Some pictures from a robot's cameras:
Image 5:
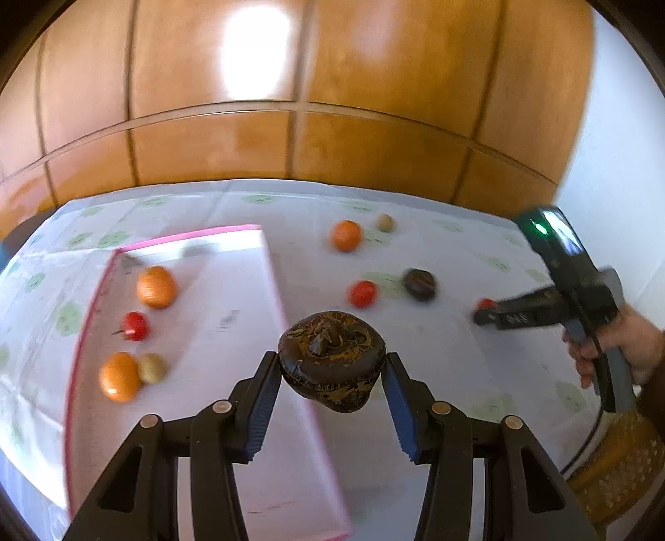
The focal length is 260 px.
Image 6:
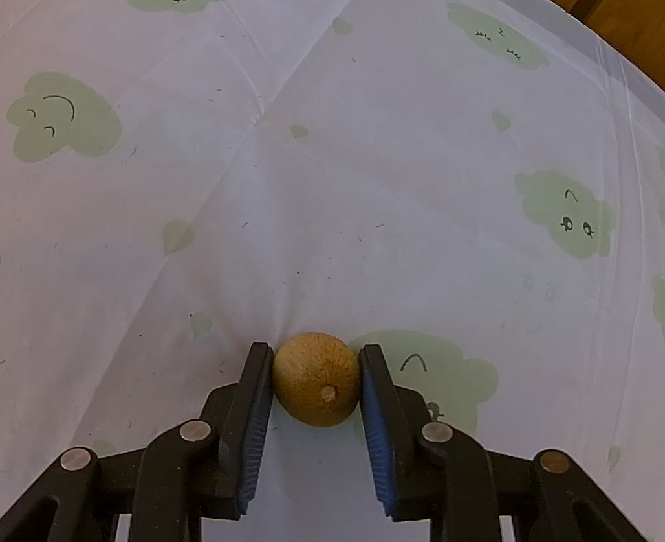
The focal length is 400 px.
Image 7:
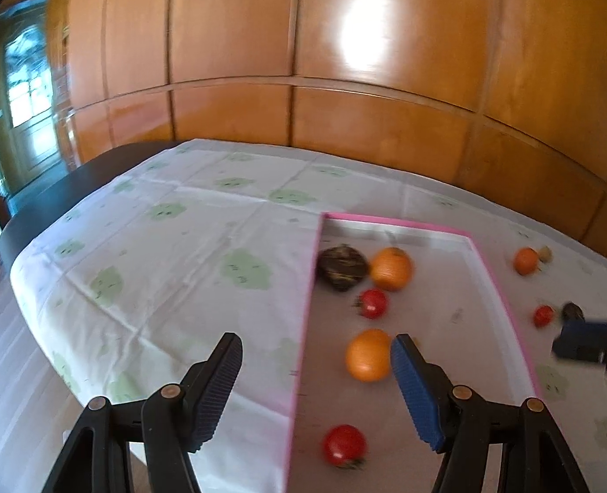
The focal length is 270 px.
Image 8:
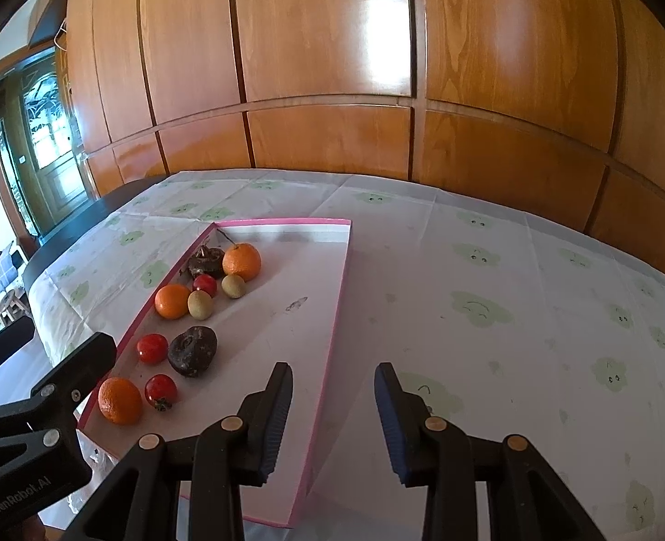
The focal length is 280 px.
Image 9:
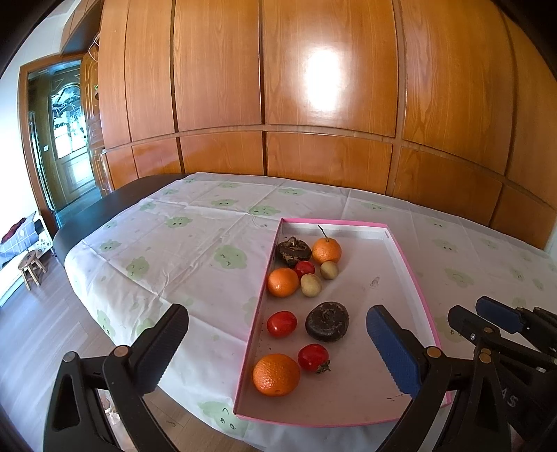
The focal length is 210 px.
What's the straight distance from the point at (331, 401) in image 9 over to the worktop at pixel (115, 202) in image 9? 0.783 m
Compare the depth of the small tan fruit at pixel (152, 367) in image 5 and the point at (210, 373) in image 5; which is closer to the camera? the small tan fruit at pixel (152, 367) in image 5
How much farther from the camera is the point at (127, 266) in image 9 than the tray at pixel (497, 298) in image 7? 0.091 m
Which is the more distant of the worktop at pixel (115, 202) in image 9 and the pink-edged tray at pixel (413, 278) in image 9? the worktop
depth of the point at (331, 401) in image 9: 0.144 m
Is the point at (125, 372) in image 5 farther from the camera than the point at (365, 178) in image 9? no
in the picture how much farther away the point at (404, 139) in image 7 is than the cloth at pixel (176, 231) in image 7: 0.169 m
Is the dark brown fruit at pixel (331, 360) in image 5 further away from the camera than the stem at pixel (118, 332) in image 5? no
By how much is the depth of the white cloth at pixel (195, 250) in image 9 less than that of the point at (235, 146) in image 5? 0.086 m
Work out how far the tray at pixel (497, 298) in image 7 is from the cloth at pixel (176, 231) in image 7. 0.369 m
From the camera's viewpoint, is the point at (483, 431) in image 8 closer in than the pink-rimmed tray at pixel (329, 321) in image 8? yes
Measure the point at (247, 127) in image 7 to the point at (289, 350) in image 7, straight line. 0.554 m
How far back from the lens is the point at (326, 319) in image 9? 0.194 m
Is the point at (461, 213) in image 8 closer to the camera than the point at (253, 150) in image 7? yes
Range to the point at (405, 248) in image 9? 0.328 m
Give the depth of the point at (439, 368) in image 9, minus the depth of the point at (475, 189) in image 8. -0.414 m
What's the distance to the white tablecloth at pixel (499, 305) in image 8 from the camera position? 0.253 m
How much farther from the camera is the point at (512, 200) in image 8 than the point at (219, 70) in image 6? 0.288 m
